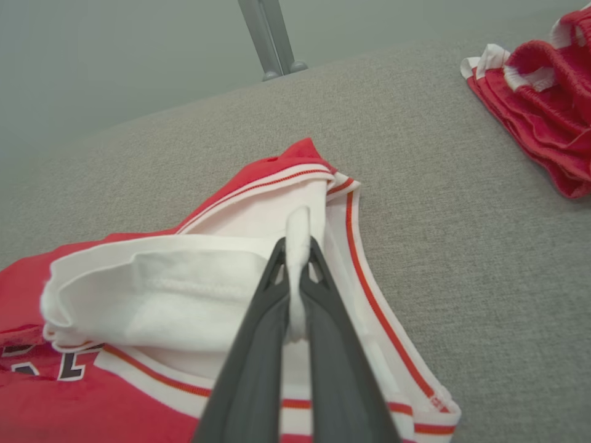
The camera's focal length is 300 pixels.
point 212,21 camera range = 22 in
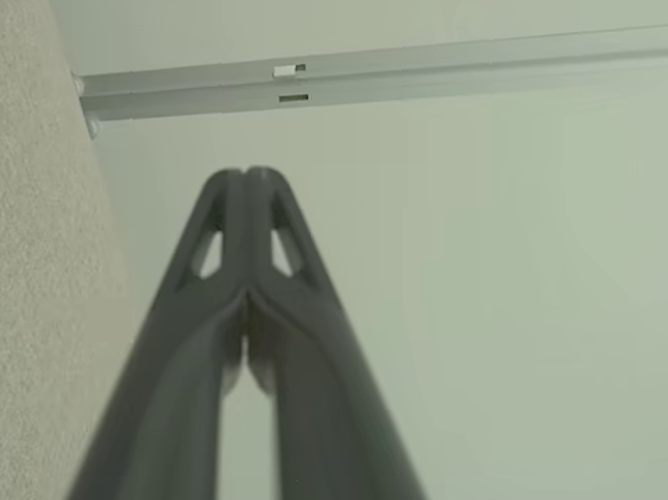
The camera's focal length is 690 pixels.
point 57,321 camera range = 13 in
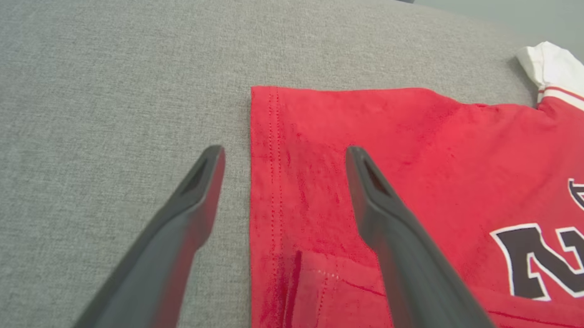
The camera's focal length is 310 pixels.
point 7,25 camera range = 7 in
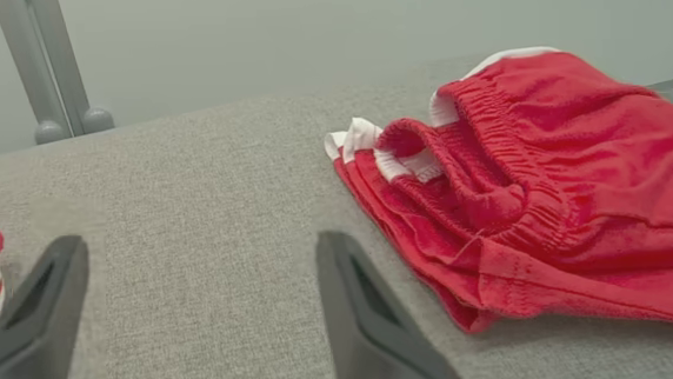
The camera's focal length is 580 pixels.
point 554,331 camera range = 10 in
